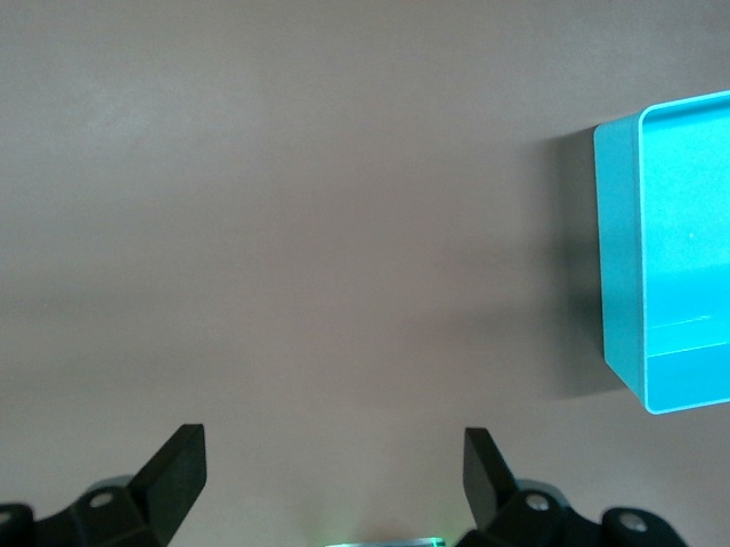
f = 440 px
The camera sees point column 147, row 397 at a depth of 56 centimetres.
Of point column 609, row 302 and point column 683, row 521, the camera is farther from point column 683, row 521.
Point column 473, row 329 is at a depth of 55 centimetres.
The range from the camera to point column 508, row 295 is 53 centimetres.
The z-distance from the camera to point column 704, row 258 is 53 centimetres.
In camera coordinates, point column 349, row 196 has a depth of 50 centimetres.
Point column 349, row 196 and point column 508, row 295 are 22 centimetres apart.
